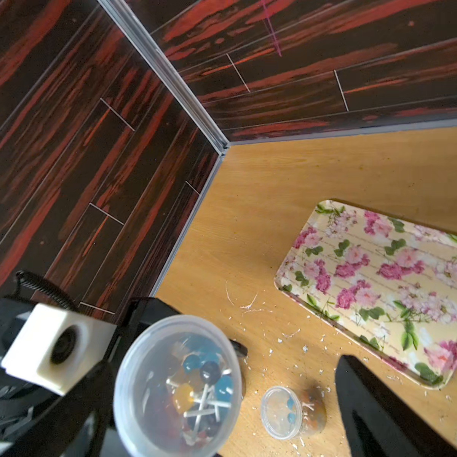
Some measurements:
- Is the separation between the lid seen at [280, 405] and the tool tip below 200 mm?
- Nope.
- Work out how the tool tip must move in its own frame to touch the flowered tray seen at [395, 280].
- 285 mm right; 175 mm down; 282 mm forward.
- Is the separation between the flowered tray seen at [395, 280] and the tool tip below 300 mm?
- Nope.
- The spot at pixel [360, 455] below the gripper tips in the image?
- Yep.
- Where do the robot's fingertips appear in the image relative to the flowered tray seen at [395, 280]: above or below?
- Below.
